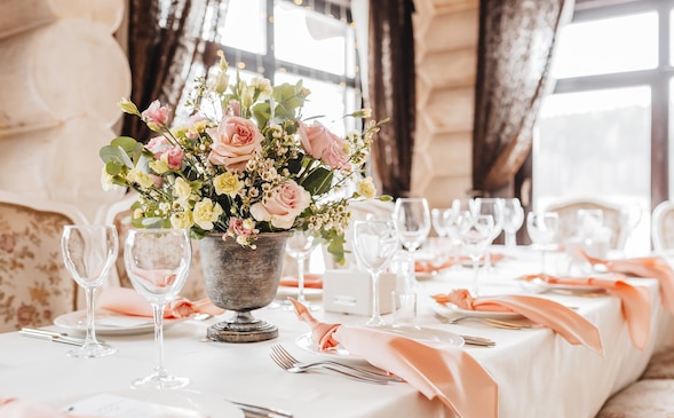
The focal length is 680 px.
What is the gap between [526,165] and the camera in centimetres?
536

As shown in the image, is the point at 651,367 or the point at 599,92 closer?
the point at 651,367

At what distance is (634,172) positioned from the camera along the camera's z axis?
5.03m

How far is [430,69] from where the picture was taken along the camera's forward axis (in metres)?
5.67

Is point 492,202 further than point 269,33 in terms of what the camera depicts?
No

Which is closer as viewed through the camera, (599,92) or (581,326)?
(581,326)

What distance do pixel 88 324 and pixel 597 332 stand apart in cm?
92

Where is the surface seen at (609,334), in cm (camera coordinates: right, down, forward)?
(64, 30, 160)

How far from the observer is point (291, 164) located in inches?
48.3

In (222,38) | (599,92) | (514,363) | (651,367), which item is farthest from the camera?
(599,92)

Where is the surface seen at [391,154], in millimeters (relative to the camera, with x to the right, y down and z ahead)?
(428, -428, 5276)

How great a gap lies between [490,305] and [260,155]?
59 centimetres

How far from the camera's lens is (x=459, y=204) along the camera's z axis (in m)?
2.19

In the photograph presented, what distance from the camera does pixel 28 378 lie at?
0.98 metres

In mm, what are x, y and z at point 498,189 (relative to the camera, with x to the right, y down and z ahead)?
(1267, -153, 5320)

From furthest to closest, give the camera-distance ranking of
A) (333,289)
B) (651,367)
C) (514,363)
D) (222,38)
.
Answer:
(222,38)
(651,367)
(333,289)
(514,363)

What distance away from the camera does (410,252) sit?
1.74m

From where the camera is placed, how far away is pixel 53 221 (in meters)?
1.91

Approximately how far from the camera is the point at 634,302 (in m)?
1.64

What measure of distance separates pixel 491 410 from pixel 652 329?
1377 mm

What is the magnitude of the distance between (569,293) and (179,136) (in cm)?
107

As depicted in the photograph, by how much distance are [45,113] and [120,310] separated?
1.72 meters

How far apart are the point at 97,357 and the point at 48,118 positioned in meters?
2.02
